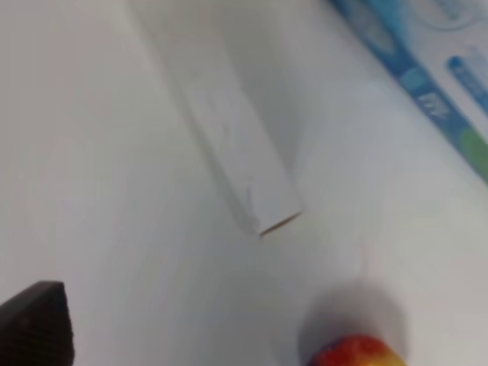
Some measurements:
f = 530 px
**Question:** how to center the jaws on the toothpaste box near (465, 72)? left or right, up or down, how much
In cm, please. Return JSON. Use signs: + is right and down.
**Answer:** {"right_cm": 9.5, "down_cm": -2.2}

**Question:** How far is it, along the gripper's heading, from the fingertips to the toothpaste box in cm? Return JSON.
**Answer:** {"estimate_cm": 17.0}

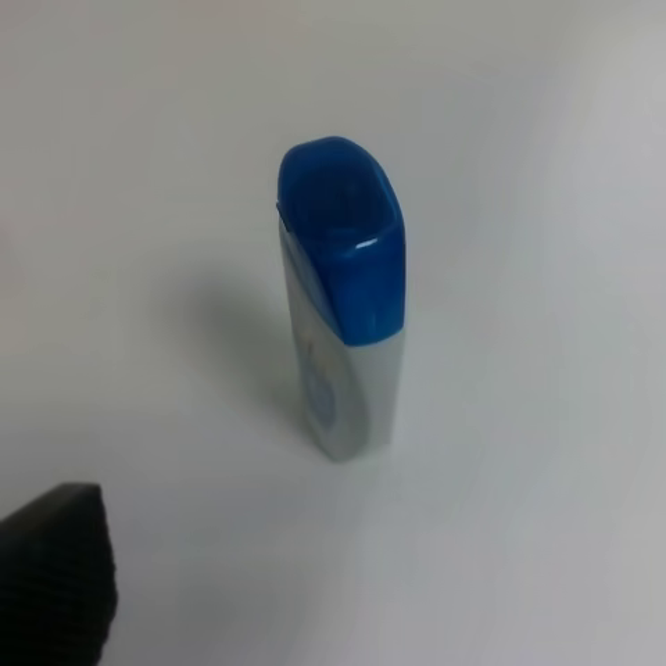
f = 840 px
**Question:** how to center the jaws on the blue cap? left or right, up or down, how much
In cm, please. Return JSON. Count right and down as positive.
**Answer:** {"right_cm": -3.0, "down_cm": -1.4}

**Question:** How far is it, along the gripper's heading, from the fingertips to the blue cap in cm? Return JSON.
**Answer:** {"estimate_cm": 14.0}

